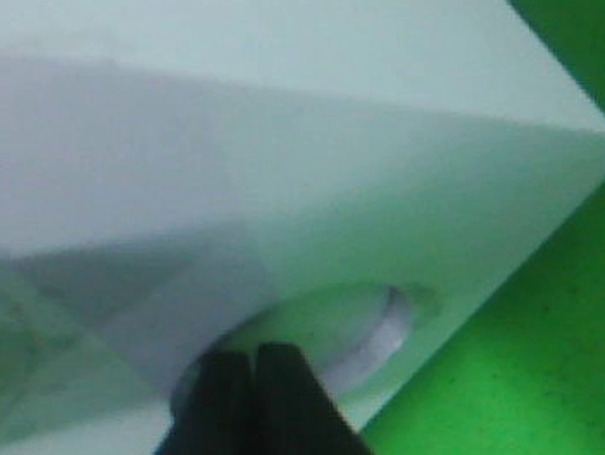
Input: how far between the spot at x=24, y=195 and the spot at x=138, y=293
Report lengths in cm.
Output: It's about 2.2 centimetres.
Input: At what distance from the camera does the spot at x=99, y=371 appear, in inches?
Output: Its depth is about 3.9 inches.
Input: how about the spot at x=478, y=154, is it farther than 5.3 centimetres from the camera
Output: yes
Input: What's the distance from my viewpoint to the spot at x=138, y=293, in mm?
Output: Around 91 millimetres.
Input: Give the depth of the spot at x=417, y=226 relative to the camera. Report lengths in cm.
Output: The spot at x=417, y=226 sits about 10.5 centimetres away.
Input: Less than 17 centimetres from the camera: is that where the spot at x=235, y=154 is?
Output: yes
